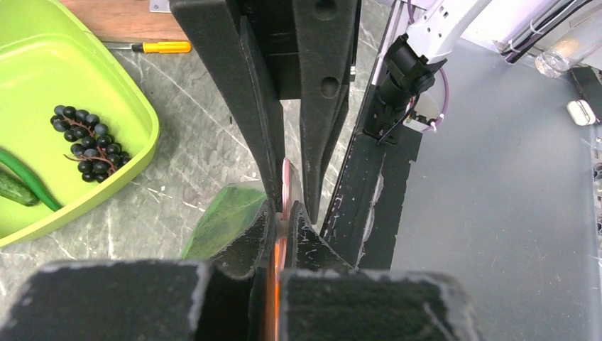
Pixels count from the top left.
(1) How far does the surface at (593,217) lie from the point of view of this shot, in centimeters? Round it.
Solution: That's 59 centimeters.
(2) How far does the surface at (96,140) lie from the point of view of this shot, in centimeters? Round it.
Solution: Close to 45 centimeters.
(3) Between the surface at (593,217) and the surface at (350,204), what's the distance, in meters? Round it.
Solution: Close to 0.50 meters.
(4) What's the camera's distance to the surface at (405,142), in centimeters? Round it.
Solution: Roughly 58 centimeters.
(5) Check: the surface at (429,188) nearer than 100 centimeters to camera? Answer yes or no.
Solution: Yes
